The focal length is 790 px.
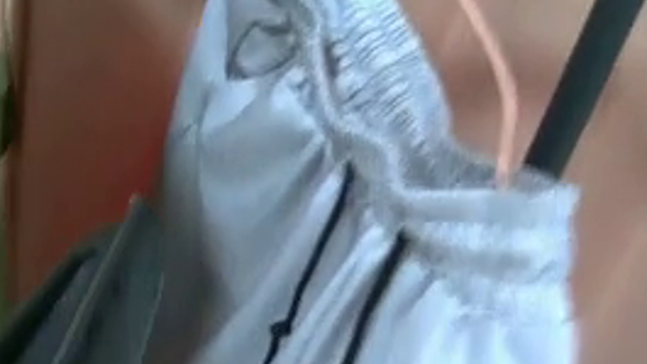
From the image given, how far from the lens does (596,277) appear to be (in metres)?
0.61

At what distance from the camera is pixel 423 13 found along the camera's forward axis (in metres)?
0.56

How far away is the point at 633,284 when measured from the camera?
2.003 ft

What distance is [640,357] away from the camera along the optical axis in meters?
0.64

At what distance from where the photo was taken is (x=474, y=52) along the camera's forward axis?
0.56 metres
